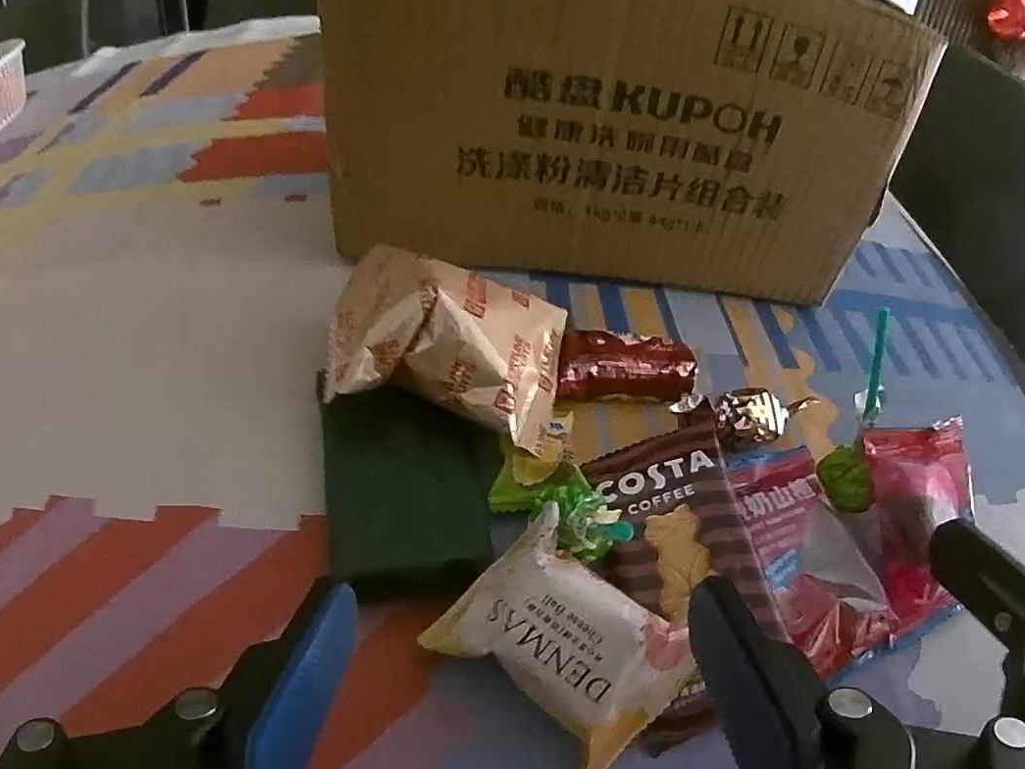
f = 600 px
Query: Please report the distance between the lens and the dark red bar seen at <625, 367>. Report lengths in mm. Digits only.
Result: 209
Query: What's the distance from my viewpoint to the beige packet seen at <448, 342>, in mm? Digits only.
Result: 177
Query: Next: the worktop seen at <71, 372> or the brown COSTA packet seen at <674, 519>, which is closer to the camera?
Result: brown COSTA packet
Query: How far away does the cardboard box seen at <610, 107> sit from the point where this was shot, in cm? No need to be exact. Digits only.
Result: 19
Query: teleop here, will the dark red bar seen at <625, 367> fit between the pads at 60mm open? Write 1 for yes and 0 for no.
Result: 1
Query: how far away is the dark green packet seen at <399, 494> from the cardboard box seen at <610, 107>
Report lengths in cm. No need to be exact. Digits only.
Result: 15
